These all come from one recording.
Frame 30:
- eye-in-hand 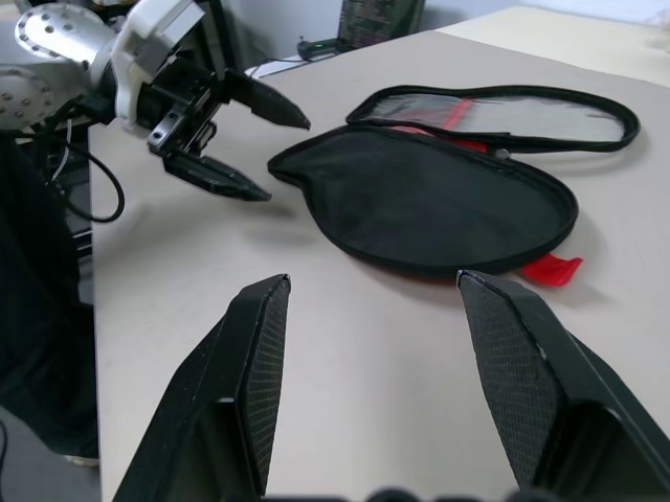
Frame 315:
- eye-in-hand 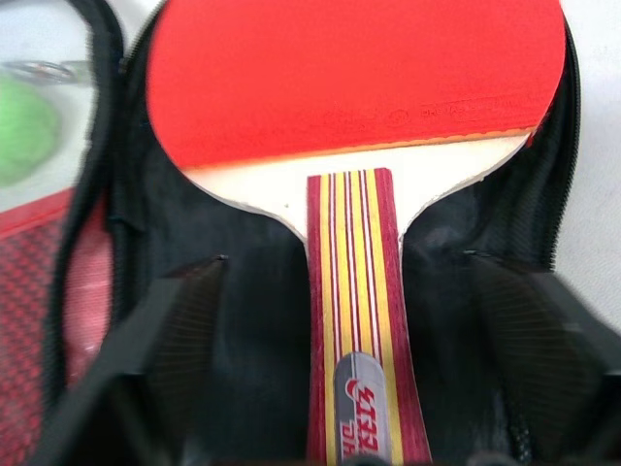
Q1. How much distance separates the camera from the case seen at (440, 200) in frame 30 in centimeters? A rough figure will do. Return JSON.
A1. {"value_cm": 30}

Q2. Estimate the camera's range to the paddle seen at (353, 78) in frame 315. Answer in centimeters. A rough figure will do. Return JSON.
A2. {"value_cm": 13}

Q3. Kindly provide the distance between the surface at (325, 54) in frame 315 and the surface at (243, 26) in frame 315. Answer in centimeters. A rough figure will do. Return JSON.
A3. {"value_cm": 4}

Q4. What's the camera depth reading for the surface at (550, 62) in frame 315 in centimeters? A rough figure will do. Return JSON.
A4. {"value_cm": 12}

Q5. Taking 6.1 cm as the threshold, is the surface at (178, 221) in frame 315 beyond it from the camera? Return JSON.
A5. {"value": true}

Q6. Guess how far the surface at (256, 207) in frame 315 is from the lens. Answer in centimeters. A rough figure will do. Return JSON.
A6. {"value_cm": 12}

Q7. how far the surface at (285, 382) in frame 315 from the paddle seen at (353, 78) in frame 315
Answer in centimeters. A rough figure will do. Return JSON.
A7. {"value_cm": 10}

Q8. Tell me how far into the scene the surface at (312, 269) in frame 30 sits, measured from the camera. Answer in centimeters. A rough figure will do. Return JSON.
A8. {"value_cm": 27}

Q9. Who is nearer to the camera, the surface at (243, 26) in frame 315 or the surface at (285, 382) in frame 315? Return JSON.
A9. {"value": "surface at (285, 382) in frame 315"}

